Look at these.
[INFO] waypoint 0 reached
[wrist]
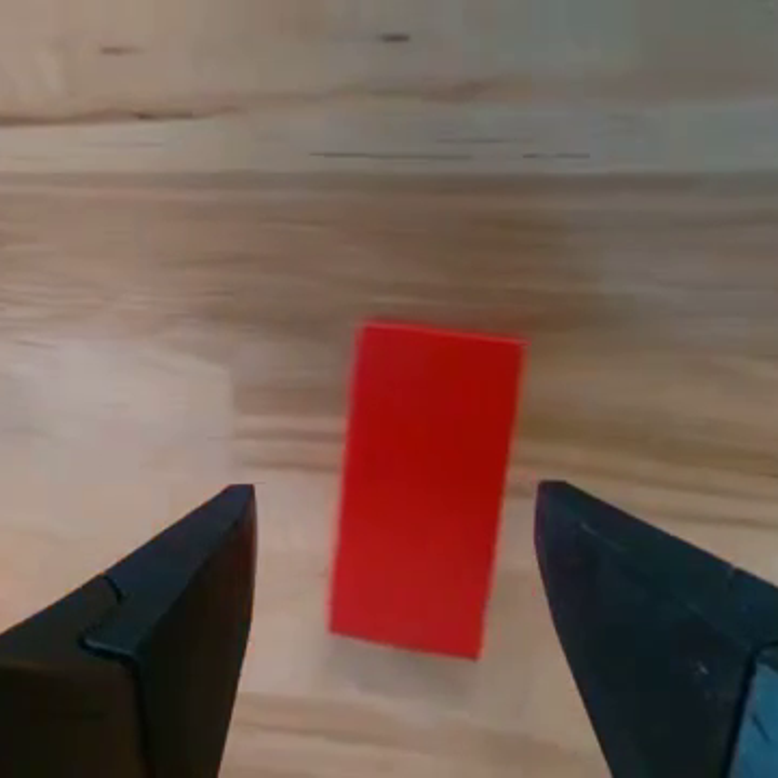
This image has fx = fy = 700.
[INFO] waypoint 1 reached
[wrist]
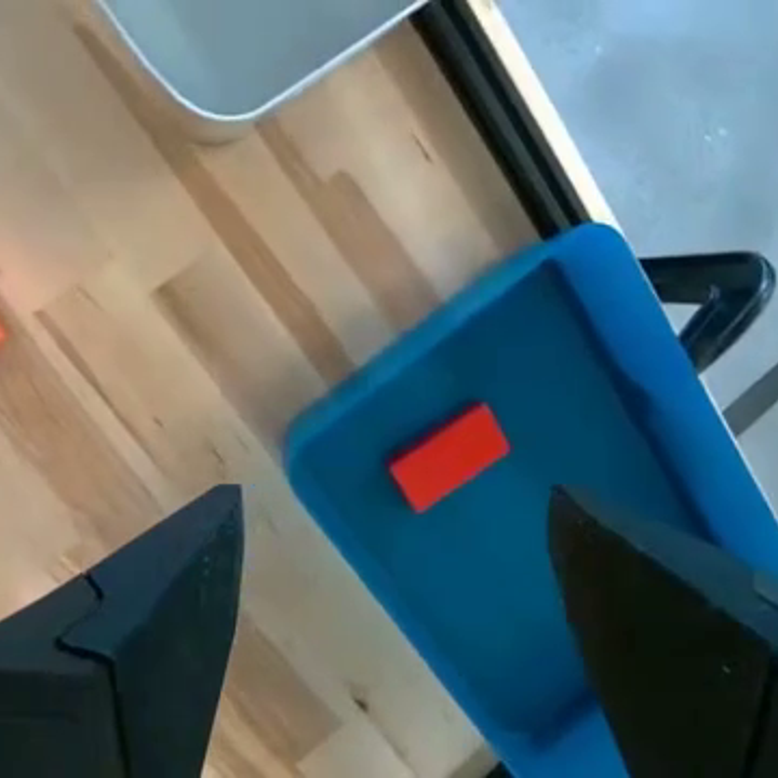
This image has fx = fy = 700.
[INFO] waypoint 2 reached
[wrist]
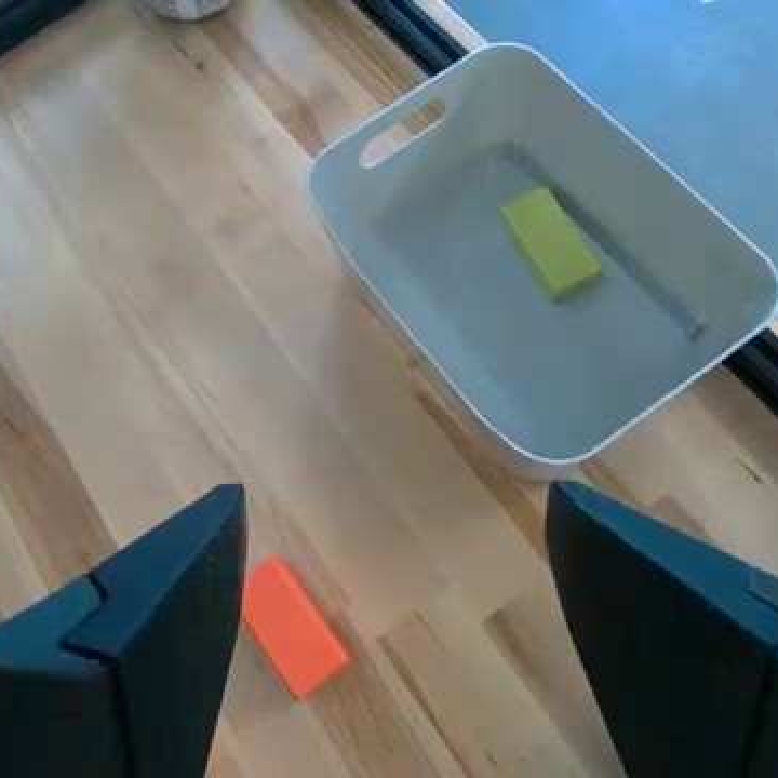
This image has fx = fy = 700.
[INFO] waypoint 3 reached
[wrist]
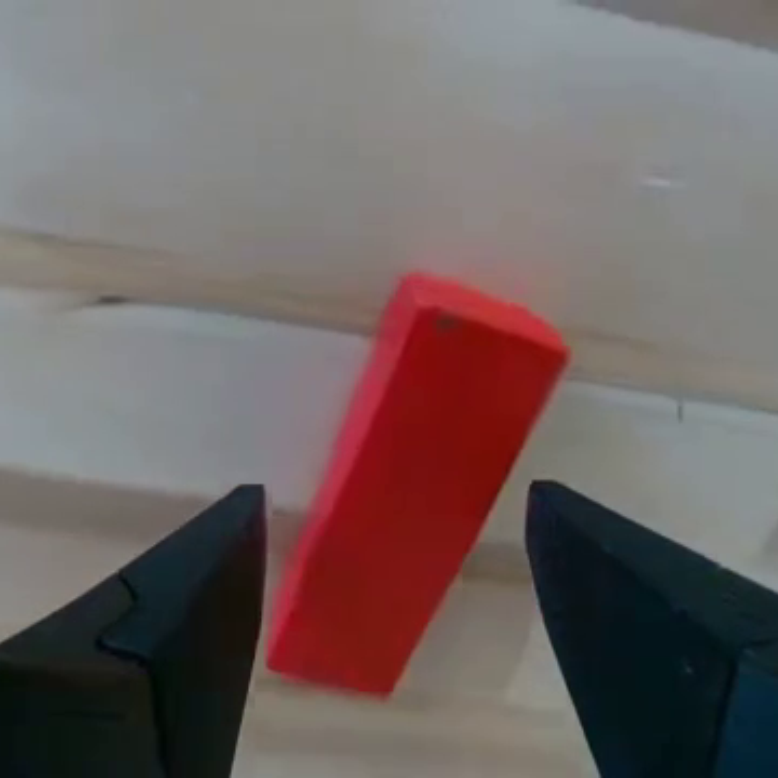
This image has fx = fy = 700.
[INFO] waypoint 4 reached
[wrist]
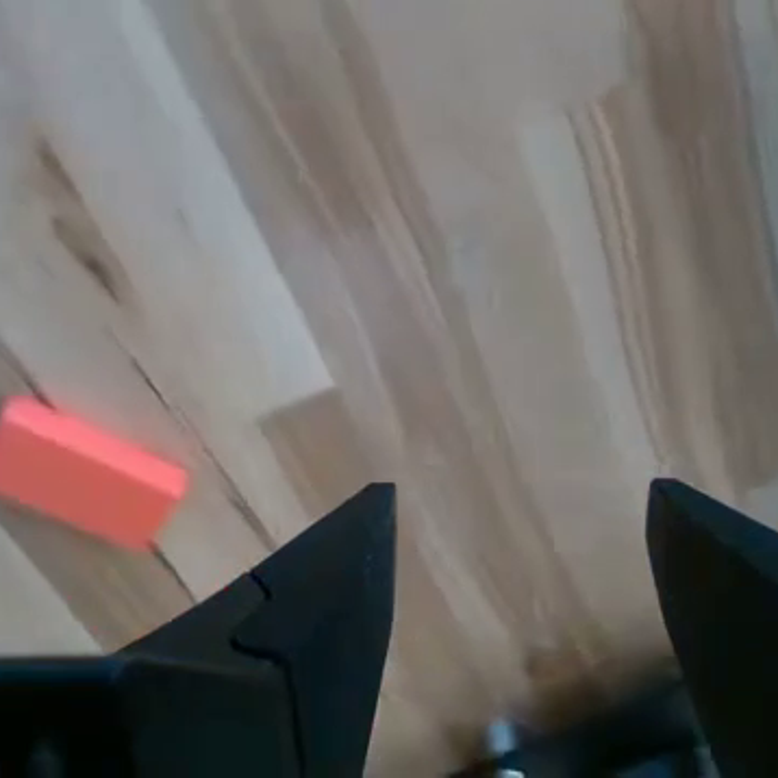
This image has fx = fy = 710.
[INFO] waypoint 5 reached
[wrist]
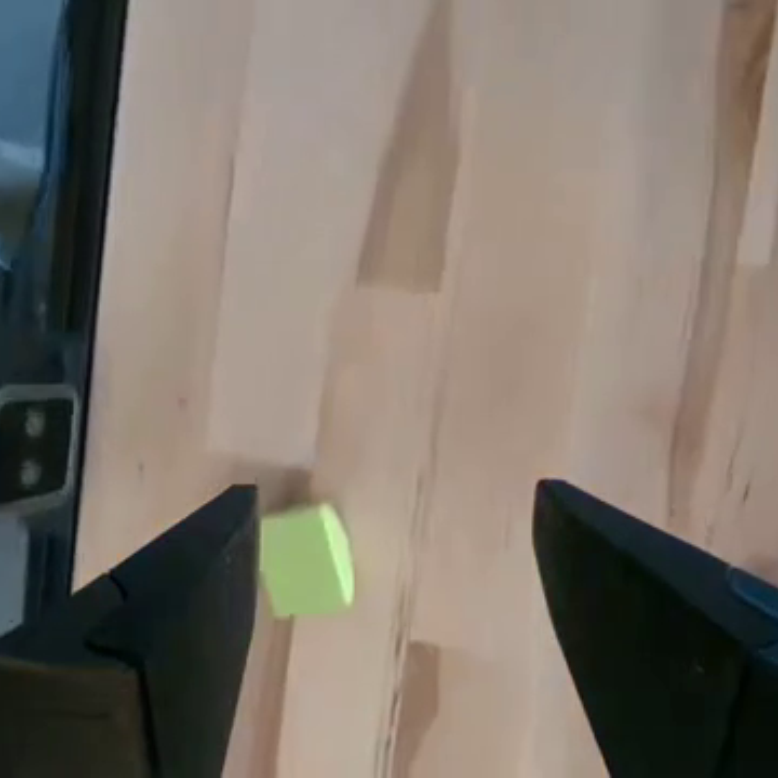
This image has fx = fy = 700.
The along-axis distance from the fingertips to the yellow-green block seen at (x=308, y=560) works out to 11.7 cm.
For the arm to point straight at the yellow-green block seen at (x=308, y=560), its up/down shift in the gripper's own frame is 8.9 cm down.
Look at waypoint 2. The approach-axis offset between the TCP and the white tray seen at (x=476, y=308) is 29.3 cm.
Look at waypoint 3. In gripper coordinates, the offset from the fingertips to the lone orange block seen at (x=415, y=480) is 0.2 cm to the right, 0.2 cm up and 0.6 cm forward.
